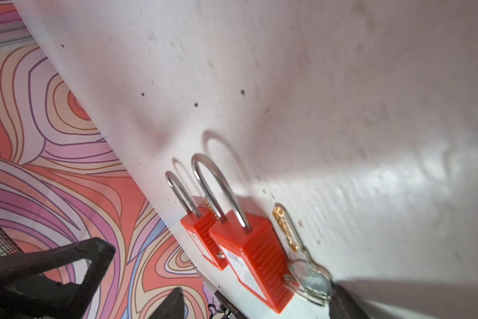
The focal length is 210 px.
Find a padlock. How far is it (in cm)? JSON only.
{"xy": [243, 235], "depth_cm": 10.5}
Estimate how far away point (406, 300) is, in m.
0.067
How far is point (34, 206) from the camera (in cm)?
52.7
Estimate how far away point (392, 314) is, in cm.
7.6
